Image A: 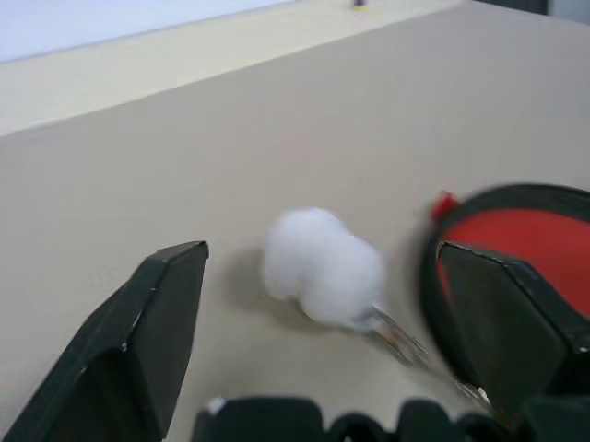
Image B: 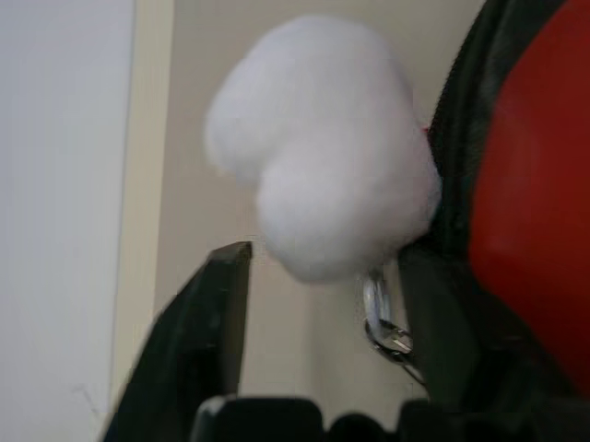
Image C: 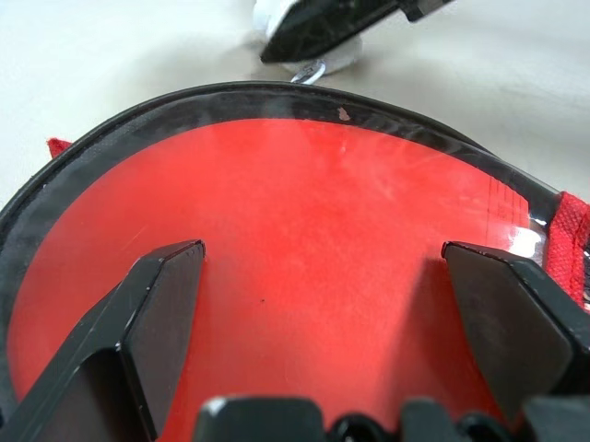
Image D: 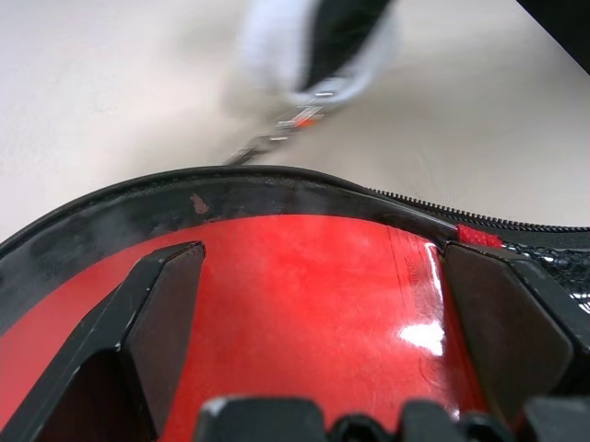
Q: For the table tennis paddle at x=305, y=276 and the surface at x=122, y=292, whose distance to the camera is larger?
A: The table tennis paddle at x=305, y=276.
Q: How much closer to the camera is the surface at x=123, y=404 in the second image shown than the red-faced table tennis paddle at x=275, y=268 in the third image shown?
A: 4.5cm.
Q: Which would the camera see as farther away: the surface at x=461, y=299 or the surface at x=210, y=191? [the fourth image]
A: The surface at x=210, y=191.
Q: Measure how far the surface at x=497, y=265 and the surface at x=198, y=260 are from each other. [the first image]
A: ~7.2cm.
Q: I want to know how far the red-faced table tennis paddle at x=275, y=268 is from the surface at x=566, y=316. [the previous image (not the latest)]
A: ~7.1cm.
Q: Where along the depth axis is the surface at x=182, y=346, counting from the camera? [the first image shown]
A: ~8.0cm.
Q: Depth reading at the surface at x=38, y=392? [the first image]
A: ~5.6cm.
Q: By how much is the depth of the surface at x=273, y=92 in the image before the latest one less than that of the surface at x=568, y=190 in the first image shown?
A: 10.1cm.
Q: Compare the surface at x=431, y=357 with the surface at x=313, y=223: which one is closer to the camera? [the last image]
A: The surface at x=431, y=357.
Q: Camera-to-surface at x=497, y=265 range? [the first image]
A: ~7.7cm.
